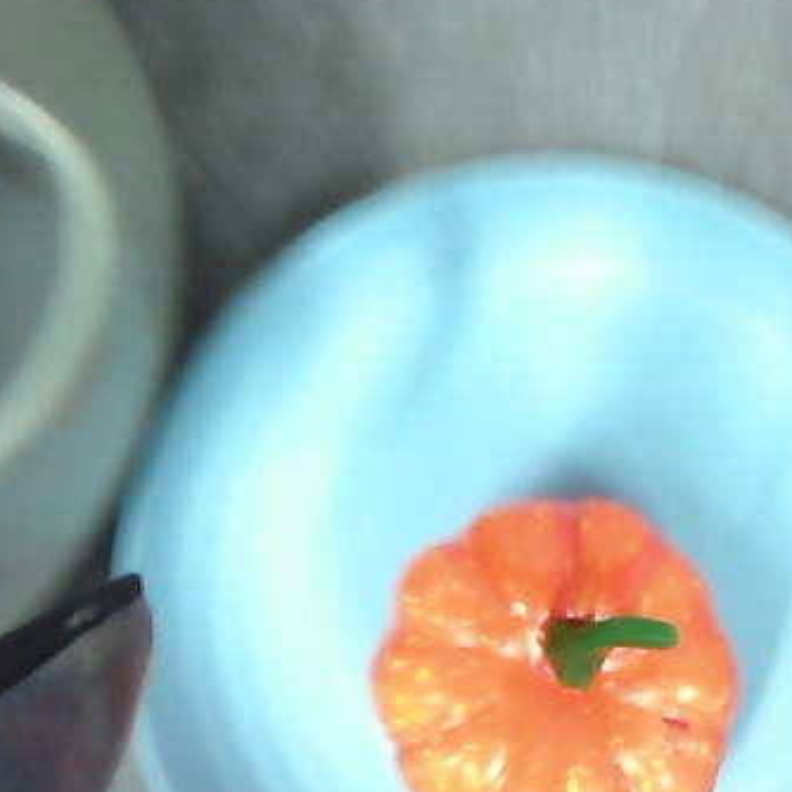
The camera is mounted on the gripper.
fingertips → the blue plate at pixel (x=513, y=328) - 154 mm
